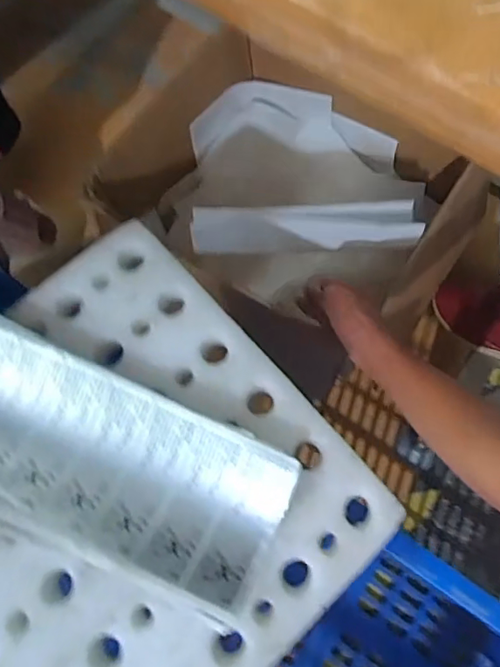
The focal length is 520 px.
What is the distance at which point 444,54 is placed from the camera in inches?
5.63

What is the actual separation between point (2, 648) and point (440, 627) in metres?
0.63

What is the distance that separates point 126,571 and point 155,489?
60mm

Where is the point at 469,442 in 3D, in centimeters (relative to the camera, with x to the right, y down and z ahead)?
(14.6, 6.9, 33.1)

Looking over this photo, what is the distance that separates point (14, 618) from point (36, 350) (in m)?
0.20

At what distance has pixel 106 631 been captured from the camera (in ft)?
1.39

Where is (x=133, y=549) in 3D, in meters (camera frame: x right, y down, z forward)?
(-0.082, 0.159, 0.417)

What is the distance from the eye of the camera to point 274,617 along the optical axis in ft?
1.35

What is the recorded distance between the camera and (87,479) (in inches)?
17.52

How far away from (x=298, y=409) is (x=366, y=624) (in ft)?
1.72

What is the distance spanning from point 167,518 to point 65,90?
107.2cm

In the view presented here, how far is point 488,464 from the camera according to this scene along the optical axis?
0.32 metres

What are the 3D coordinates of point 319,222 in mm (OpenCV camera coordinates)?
(97, -148, 660)

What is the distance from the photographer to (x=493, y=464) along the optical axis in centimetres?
31.4

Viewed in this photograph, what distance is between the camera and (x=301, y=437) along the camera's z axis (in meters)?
0.45

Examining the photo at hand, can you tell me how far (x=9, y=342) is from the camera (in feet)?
1.53

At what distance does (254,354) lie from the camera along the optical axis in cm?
47.7
